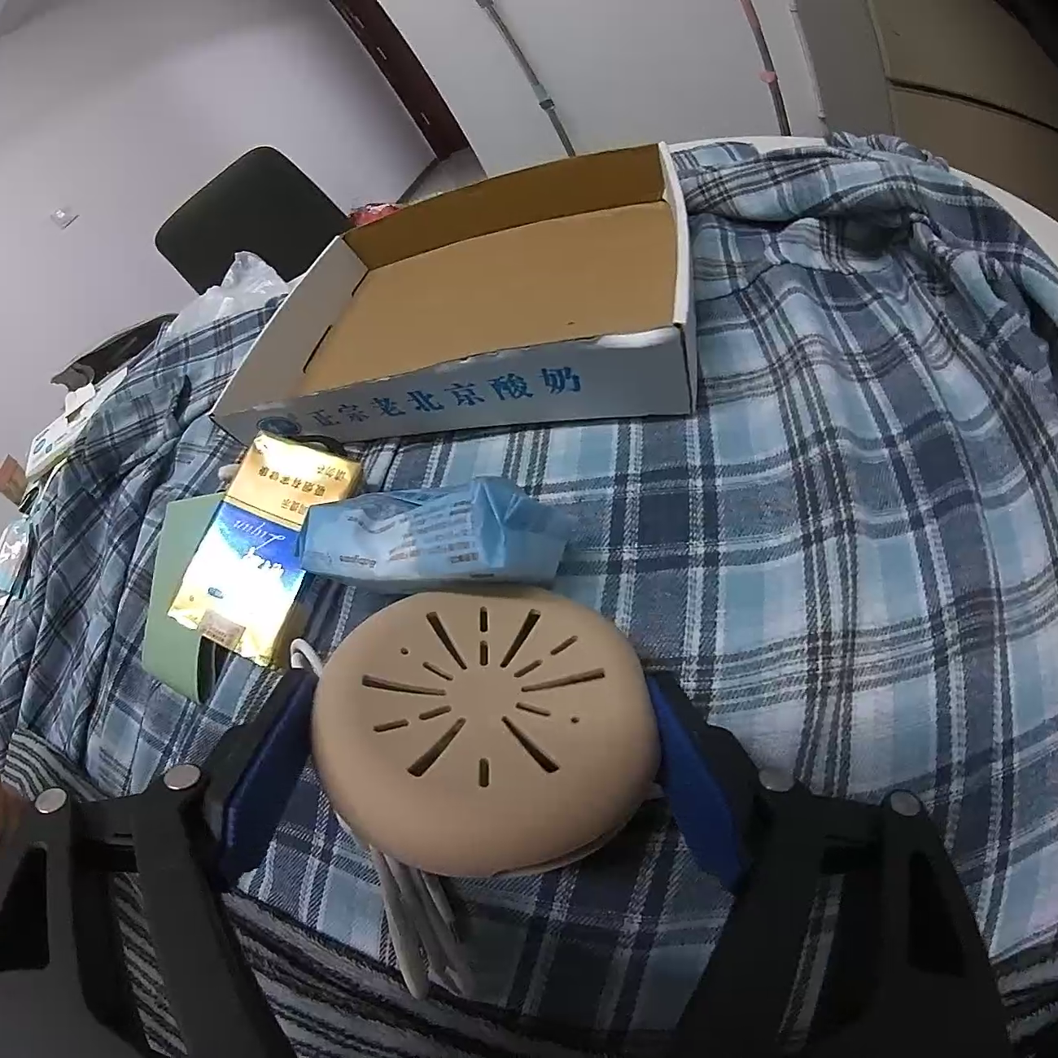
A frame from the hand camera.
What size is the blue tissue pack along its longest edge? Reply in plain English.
It's 0.083 m long.
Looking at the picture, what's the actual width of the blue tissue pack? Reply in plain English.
Approximately 0.027 m.
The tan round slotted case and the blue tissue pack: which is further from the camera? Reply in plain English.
Probably the blue tissue pack.
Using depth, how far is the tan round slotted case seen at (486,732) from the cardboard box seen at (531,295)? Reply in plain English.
0.216 m
